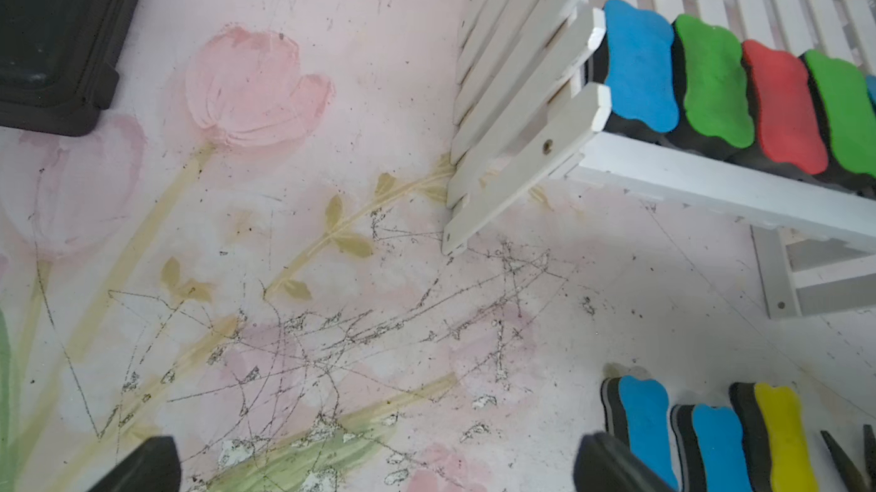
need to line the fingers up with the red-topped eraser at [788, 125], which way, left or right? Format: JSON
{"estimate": "right"}
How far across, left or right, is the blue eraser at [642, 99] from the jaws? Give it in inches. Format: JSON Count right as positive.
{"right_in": 4.8}
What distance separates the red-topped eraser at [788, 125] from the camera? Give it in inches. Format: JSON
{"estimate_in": 8.0}
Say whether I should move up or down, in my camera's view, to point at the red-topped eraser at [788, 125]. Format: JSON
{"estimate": "up"}
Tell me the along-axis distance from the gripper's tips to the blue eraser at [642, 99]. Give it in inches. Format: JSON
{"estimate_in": 5.3}
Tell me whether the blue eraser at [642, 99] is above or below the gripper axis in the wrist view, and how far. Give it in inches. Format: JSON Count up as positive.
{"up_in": 1.9}
